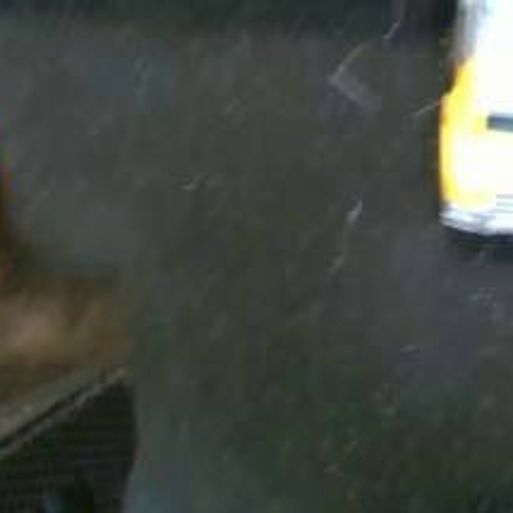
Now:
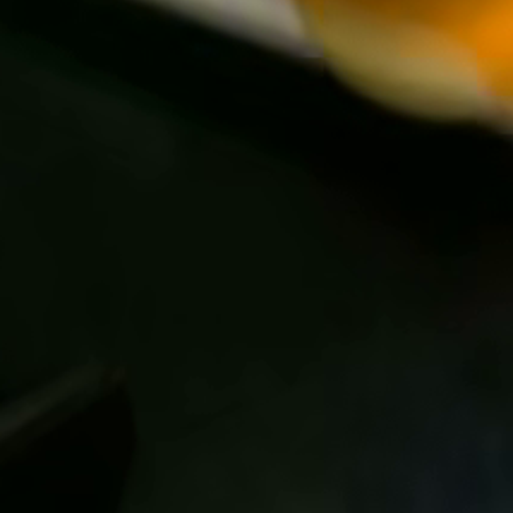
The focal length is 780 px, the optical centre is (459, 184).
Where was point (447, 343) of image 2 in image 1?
[134, 40]
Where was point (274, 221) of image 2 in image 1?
out of view
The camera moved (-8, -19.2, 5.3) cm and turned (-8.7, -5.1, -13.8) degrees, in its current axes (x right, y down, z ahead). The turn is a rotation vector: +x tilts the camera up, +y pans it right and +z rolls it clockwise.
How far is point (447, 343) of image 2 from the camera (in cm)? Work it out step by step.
Match in image 1: (134, 40)
Lens distortion: small
With the camera's turn undone = (134, 40) rotated by (8.7, 5.1, 13.8) degrees = (257, -147)
Parallax in y = -147 - 343 = -490 px
Pixels from centre = -147 - 184 = -331 px
Depth = (focal length · move down - pixels from centre · move ahead) / parallax = (780 · (-19.2) - (-331) · 5.3) / (-490) = (-14976 - (-1754.3)) / (-490) = -13221.7 / (-490) = 27.0 cm
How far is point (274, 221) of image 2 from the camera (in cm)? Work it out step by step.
Match in image 1: out of view, so can't triangulate
Depth by eye ≈ 27.9 cm
